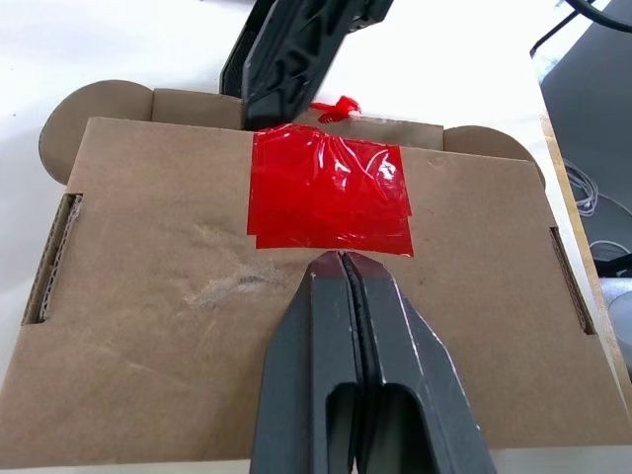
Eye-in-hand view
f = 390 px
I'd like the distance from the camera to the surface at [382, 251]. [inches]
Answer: Approximately 4.3 in
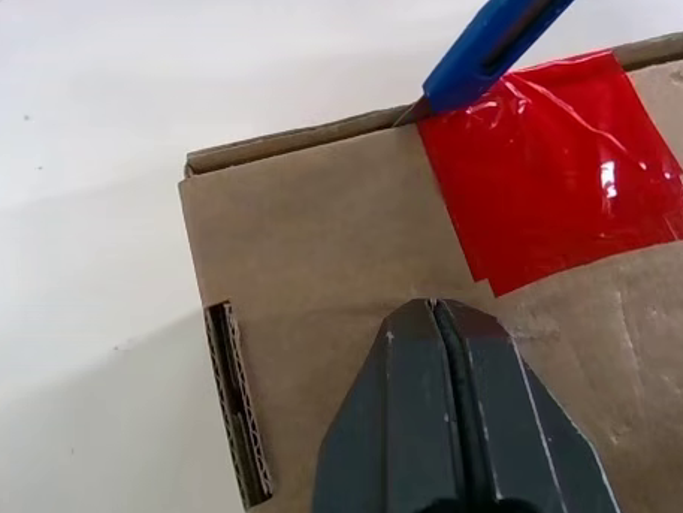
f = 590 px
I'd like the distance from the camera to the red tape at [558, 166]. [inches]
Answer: Approximately 4.4 in
